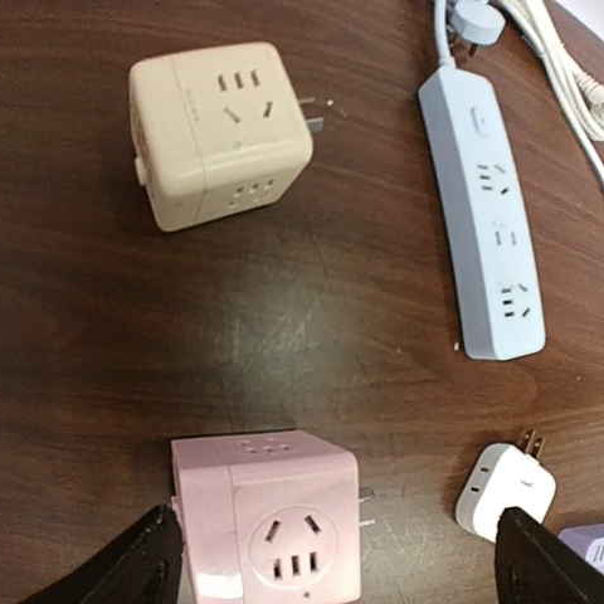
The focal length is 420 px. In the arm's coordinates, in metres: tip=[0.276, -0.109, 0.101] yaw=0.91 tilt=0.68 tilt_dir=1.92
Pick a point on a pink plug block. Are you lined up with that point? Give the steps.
Pink plug block: pixel (266, 503)
Spot straight below the gripper: (293, 495)
Error right in the picture ≈ -0.010 m
Error up in the picture ≈ -0.002 m
Picture right, in the arm's axes = (cos(yaw), sin(yaw)) = (cos(0.91), sin(0.91)) = (0.614, 0.790)
Picture up, in the arm's axes = (-sin(yaw), cos(yaw)) = (-0.790, 0.614)
Move = error right × picture right + error up × picture up = -0.010 × (0.614, 0.790) + (-0.002) × (-0.790, 0.614) = (-0.005, -0.009) m
New position = tip + move = (0.276, -0.109) + (-0.005, -0.009) = (0.271, -0.118) m
Distance to move = √((-0.005)² + (-0.009)²) = 0.010 m
Lined up (within 0.02 m)? 0.010 < 0.02, so yes
